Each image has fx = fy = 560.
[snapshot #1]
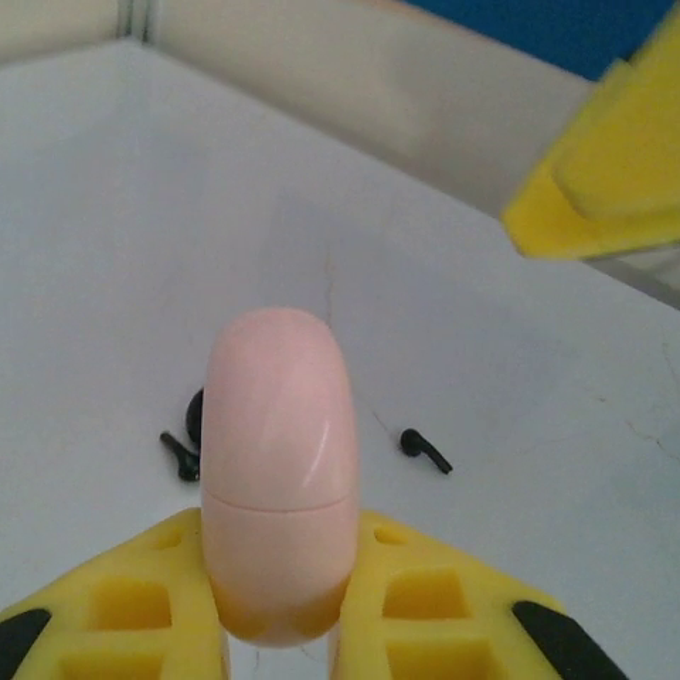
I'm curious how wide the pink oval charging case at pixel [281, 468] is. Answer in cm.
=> ~2.0 cm
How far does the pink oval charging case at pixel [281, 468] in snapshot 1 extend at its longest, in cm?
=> ~4.4 cm
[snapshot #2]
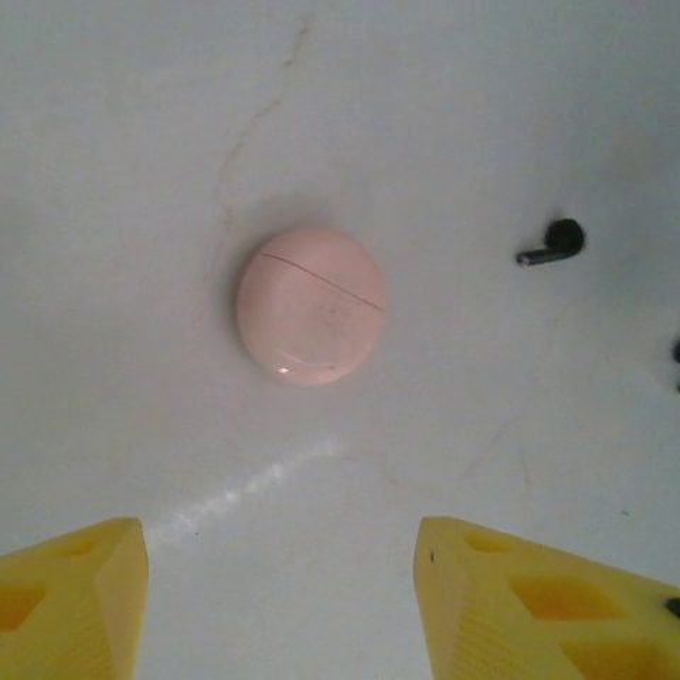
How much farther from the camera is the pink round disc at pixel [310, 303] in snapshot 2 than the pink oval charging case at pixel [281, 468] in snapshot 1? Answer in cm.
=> 10.2 cm
